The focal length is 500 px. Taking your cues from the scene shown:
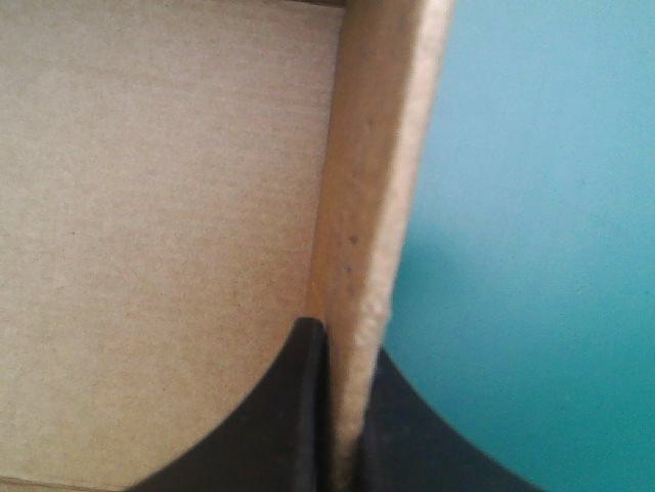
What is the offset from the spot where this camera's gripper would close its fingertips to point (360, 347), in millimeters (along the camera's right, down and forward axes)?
(4, -12, -42)

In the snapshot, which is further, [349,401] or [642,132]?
[642,132]

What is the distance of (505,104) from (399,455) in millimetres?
119

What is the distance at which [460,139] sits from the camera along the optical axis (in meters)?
0.157

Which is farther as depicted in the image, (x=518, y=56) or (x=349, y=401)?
(x=518, y=56)

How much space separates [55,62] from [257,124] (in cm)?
6.3

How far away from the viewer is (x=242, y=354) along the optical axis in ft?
0.566

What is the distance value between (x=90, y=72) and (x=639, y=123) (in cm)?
16.8

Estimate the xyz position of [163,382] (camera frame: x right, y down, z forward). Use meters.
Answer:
(-0.056, 0.055, 0.176)

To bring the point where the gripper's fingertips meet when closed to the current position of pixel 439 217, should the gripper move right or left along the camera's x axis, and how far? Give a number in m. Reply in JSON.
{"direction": "right", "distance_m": 0.035}

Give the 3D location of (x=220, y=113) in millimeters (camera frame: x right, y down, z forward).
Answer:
(-33, -34, 157)

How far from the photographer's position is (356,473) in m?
0.077

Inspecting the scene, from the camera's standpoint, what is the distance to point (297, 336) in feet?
0.350

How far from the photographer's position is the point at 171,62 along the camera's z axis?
15.4 cm

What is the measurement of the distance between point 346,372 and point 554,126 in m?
0.113

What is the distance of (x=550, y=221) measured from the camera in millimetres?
161

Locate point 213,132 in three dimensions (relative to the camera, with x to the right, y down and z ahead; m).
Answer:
(-0.035, -0.028, 0.158)

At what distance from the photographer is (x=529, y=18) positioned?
0.496 ft

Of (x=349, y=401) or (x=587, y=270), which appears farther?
(x=587, y=270)

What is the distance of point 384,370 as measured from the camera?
0.303 feet

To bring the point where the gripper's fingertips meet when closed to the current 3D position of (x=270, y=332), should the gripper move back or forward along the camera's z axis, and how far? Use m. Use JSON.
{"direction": "forward", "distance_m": 0.048}

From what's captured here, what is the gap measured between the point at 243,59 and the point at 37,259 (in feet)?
0.307

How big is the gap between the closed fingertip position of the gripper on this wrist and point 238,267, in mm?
56

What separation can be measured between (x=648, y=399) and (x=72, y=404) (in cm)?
19.7

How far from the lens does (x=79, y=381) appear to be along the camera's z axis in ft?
0.578
